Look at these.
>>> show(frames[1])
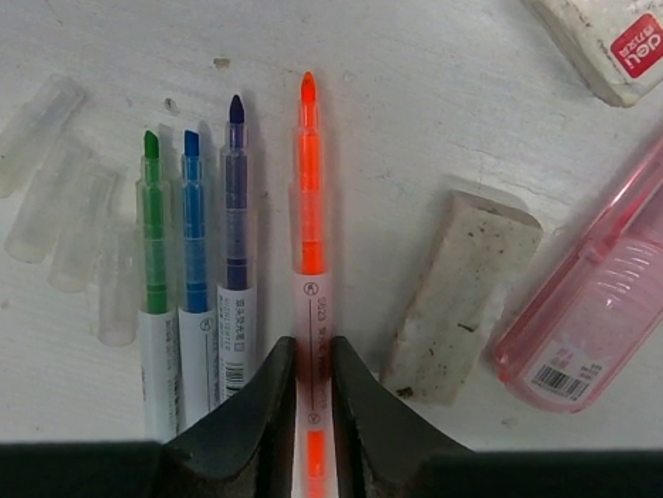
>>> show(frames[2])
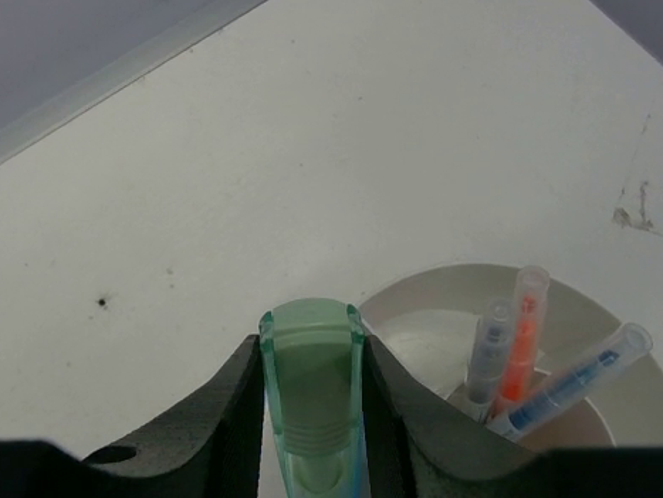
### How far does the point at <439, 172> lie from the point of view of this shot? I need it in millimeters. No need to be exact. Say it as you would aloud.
Three hundred thirty-six millimetres.

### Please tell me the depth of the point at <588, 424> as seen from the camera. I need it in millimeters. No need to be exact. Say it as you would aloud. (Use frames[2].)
One hundred seventy-six millimetres.

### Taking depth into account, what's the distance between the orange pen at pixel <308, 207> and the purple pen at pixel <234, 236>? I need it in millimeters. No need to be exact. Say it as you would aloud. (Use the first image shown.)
Twenty millimetres.

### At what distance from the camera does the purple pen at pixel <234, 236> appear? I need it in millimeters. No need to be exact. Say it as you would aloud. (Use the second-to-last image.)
One hundred thirty-six millimetres.

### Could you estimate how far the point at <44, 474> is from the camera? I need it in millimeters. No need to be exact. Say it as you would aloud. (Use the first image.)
Thirty-two millimetres.

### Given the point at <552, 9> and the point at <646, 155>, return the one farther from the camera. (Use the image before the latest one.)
The point at <646, 155>.

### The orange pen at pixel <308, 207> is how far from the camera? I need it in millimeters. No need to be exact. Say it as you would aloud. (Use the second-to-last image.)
One hundred thirty millimetres.

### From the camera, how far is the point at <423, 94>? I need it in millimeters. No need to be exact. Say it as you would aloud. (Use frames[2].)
Three hundred fifty-five millimetres.

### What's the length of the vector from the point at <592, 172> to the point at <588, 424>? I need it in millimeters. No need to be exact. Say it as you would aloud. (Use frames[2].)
Two hundred nine millimetres.

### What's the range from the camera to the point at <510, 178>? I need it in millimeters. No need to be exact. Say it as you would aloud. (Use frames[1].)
One hundred thirty millimetres.

